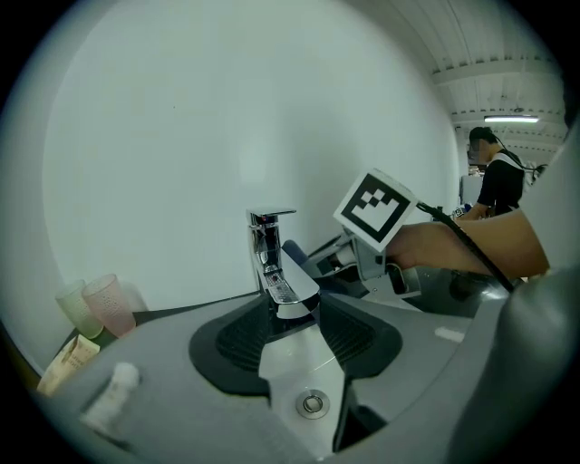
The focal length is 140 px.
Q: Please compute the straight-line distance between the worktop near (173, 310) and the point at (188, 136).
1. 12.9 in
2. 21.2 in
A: 1
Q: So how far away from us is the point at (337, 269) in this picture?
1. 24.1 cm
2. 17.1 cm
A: 2
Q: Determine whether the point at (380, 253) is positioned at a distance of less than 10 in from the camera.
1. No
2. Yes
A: 2
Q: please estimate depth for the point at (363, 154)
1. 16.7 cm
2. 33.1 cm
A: 2
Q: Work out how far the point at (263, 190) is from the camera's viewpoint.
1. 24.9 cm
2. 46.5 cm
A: 1
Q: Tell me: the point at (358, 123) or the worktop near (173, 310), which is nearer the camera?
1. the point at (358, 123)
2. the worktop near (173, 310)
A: 2
